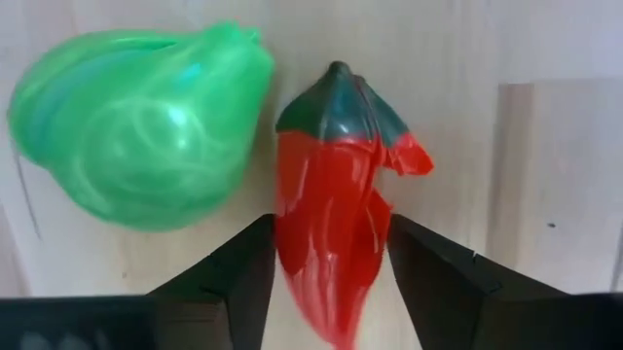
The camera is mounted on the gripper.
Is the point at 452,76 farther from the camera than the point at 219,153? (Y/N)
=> Y
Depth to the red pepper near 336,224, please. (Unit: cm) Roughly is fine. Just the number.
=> 9
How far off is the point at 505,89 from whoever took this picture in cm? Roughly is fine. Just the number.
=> 10
